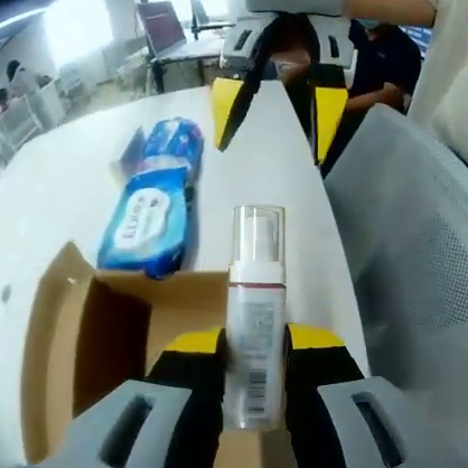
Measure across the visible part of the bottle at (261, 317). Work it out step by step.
Actual size ≈ 2.7 cm
Edges: (226, 317), (285, 318)
Size in the image = sqrt((285 - 226)^2 + (318 - 317)^2) = 59 px
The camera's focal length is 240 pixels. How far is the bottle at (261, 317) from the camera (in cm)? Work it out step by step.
Depth = focal length * actual size / size in the image = 240 * 2.7 / 59 = 11.0 cm
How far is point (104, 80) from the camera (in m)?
3.42
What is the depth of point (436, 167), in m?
0.20
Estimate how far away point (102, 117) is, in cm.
62.6
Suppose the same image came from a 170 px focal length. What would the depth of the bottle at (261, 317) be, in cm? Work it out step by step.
Depth = focal length * actual size / size in the image = 170 * 2.7 / 59 = 7.8 cm
